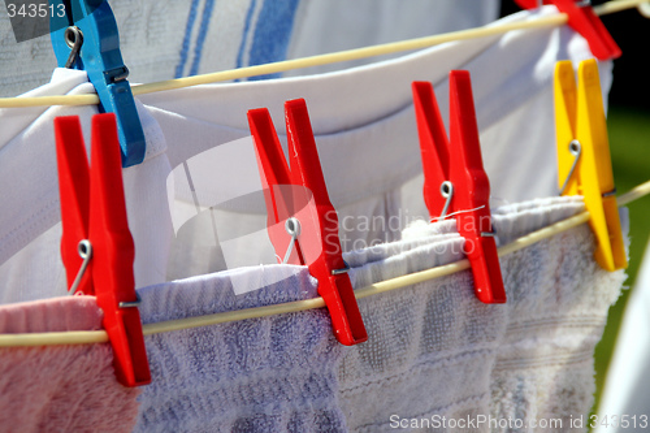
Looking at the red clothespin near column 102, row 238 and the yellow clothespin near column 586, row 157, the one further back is the yellow clothespin.
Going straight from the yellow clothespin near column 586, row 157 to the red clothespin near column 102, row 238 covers 18.8 cm.
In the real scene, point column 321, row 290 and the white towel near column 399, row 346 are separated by 4.0 cm, point to point.
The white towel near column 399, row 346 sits 34.3 cm from the camera.
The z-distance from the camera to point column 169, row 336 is 29.7 cm.
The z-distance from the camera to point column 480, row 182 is 34.4 cm.
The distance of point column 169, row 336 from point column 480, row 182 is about 11.1 cm.
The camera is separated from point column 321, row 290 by 31.8 cm.
